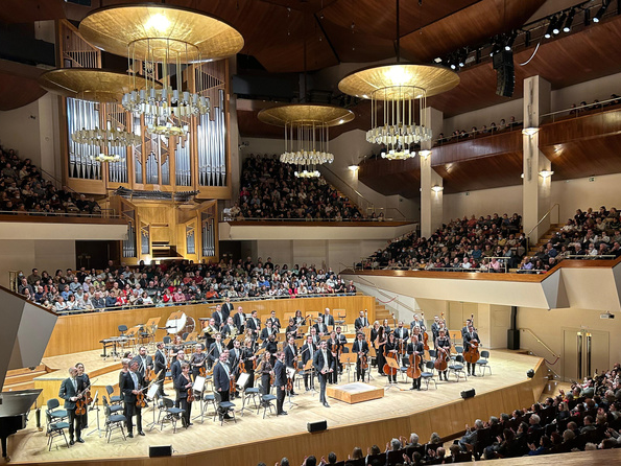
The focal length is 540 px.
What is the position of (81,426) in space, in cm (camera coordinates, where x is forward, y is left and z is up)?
(892, 372, -316)

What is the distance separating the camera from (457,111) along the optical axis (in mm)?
19690

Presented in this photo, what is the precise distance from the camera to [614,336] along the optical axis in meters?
13.5

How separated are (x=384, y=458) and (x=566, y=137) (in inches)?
452

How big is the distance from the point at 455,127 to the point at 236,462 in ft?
51.5

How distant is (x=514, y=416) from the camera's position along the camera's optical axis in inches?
324

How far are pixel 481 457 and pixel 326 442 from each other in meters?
2.69

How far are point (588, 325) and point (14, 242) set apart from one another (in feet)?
54.0

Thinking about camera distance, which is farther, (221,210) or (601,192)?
(221,210)

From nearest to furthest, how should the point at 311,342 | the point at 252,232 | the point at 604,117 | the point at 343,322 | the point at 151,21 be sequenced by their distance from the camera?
the point at 151,21, the point at 311,342, the point at 604,117, the point at 343,322, the point at 252,232

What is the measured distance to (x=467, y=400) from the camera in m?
10.6

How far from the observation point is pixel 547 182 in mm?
15951

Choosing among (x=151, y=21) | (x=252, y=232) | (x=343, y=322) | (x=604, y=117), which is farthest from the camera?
(x=252, y=232)

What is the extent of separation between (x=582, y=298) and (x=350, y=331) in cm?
679

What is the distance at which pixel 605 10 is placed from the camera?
12805mm

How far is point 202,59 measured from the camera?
29.7 feet

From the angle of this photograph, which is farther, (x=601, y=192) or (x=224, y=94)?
(x=224, y=94)

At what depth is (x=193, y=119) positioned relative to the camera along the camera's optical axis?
752 inches

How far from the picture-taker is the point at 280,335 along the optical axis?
14898 millimetres

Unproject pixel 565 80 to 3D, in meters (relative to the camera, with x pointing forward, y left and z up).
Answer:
(15.62, -7.58, 4.52)

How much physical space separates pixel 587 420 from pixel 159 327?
10940 millimetres

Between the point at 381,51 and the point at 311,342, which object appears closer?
the point at 311,342

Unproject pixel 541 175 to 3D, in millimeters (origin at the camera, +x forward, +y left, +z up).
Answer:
(15745, -6908, 1735)
